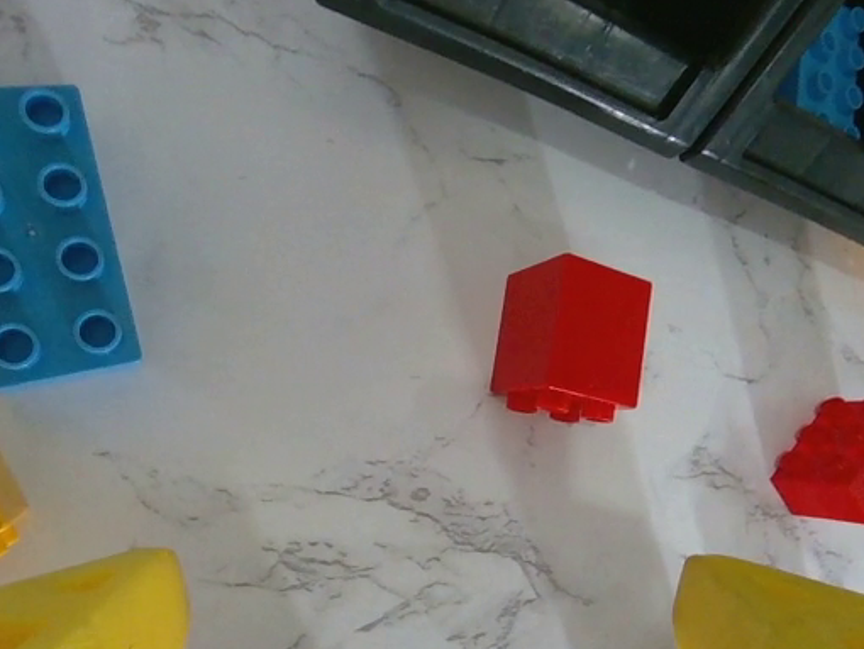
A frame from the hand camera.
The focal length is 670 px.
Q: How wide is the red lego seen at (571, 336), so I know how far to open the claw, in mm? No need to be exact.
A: 43 mm
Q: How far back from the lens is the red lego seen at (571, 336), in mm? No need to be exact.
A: 183 mm
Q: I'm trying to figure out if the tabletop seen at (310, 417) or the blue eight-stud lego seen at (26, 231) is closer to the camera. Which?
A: The blue eight-stud lego
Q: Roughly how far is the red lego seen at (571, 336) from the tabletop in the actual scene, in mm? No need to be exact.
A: 75 mm
